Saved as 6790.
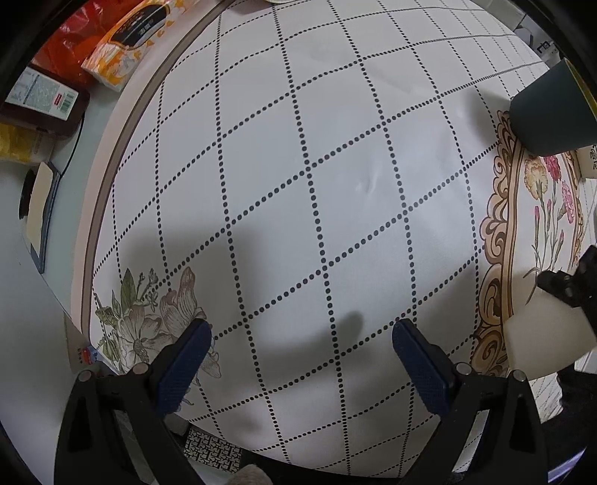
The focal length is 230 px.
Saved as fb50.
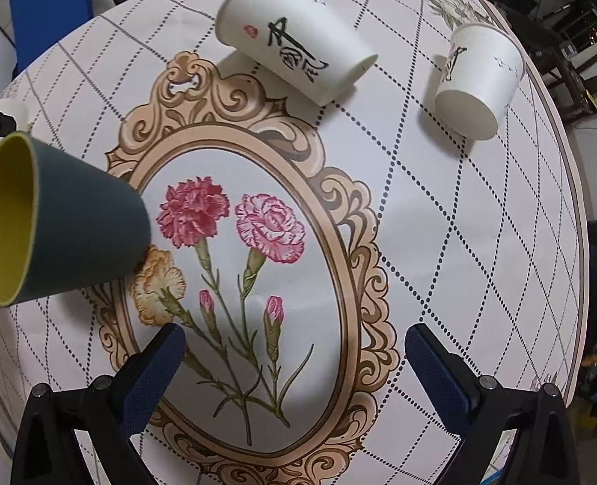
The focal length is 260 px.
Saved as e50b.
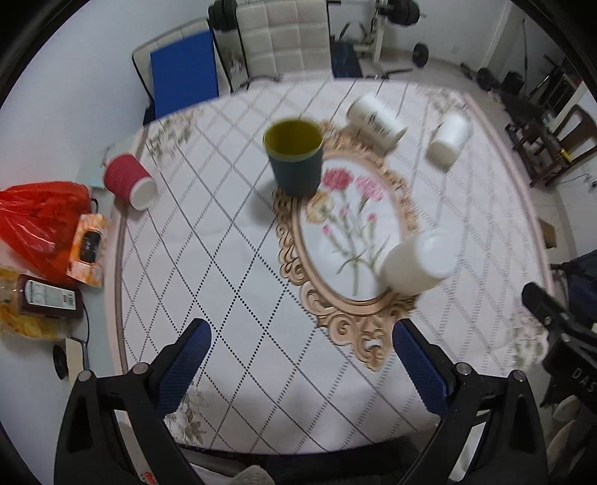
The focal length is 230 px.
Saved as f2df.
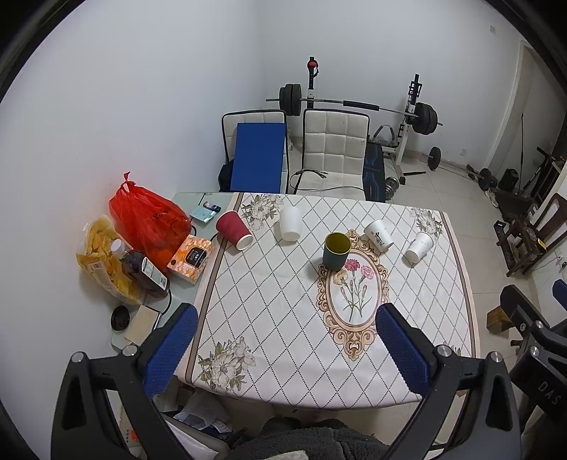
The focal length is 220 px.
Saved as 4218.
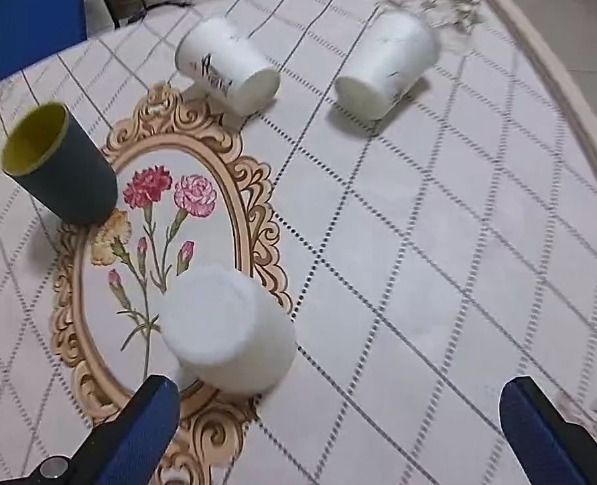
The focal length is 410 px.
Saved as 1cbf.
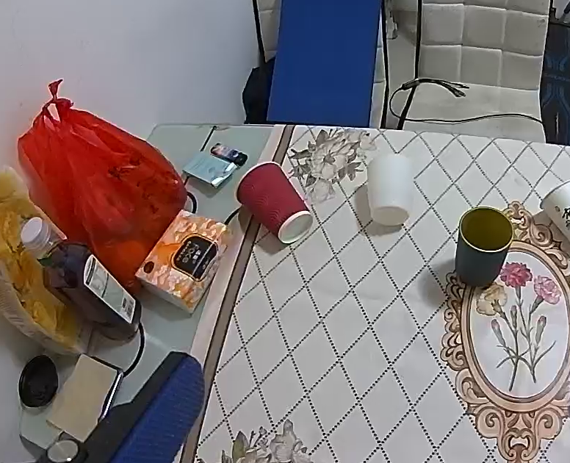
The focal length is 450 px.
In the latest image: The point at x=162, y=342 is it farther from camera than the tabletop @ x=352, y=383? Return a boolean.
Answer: True
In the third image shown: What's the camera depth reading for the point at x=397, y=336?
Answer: 10.4 cm.
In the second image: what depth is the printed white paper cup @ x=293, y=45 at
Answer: 11.9 cm.
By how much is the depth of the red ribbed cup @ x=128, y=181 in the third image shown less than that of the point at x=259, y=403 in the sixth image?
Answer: 27.3 cm.
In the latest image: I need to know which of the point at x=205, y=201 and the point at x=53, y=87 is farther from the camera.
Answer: The point at x=205, y=201.
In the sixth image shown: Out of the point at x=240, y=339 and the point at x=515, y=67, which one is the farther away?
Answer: The point at x=515, y=67.
